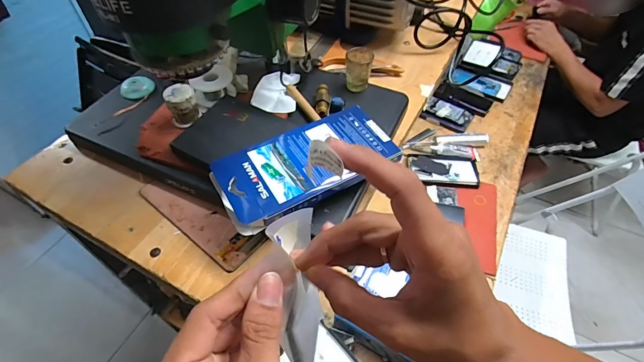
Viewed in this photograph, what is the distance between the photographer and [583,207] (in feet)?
5.198

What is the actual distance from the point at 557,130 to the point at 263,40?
1229 millimetres

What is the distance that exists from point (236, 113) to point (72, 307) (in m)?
1.399

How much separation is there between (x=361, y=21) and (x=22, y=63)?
3.965ft

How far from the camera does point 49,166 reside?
16.74 inches

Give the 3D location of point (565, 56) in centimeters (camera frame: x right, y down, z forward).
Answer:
(78.2, -40.0, 113.5)

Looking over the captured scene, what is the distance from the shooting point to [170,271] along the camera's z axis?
0.346 metres

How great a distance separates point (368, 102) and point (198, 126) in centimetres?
22.3

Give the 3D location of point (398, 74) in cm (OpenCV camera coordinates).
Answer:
(11.7, -16.1, 53.9)

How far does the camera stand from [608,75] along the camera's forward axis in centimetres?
103.5

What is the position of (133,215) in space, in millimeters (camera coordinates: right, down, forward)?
(-205, 38, 386)

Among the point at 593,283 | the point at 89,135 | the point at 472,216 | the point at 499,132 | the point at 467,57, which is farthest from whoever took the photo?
the point at 593,283

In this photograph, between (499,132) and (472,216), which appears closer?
(472,216)

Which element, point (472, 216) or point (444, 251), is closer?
point (444, 251)

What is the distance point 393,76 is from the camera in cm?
53.9

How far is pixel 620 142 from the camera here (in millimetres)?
1198

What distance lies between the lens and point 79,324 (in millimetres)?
1354

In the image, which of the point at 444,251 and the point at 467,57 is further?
the point at 467,57

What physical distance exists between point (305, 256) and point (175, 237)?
0.206 metres

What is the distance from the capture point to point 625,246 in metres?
1.469

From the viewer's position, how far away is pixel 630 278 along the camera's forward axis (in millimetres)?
1390

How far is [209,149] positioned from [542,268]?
1066 millimetres

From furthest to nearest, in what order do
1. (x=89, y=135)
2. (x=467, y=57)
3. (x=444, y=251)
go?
(x=467, y=57) → (x=89, y=135) → (x=444, y=251)
